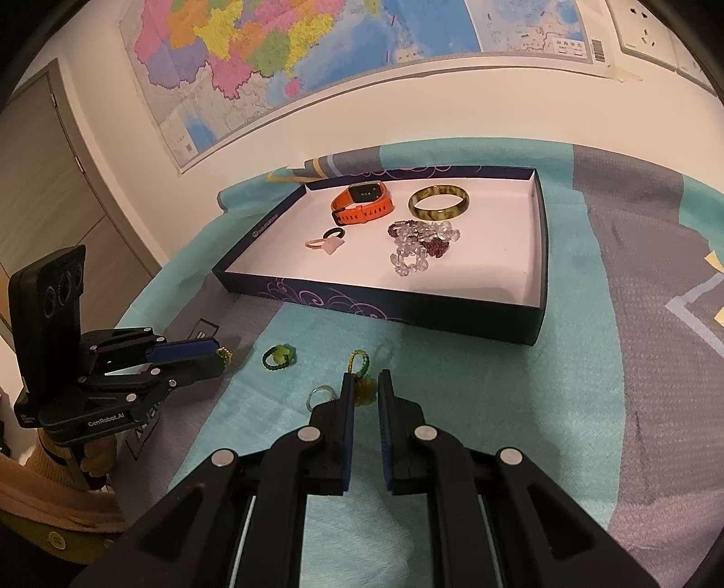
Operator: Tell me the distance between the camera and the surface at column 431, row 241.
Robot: roughly 206 mm
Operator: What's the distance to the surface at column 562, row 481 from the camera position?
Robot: roughly 83 mm
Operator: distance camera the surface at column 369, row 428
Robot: roughly 137 mm
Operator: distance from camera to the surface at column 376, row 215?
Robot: roughly 270 mm
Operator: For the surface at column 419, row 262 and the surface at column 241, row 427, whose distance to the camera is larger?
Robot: the surface at column 419, row 262
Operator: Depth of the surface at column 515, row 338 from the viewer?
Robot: roughly 136 mm
